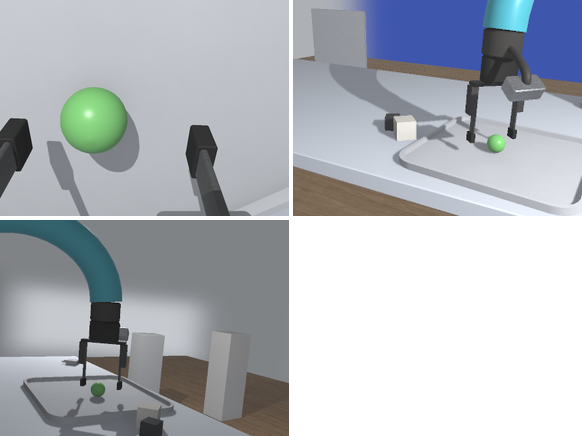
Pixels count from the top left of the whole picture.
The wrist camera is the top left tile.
Q1. From this vantage point, how far off is the ball at [93, 120] in centimeters?
A1. 11.6 centimetres.

Q2. Give me the range from the camera to the tray at [159, 88]. Answer in centimeters.
A2. 14.4 centimetres.

Q3. What depth does the camera see the spot at pixel [5, 90] at in centimeters?
A3. 13.9 centimetres.

